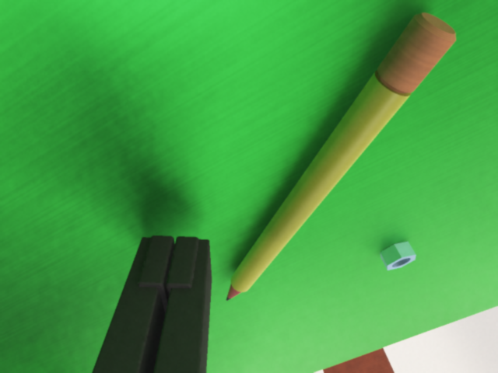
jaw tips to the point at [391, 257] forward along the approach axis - 1.7 inches.
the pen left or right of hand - Right.
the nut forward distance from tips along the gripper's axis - 1.7 inches.
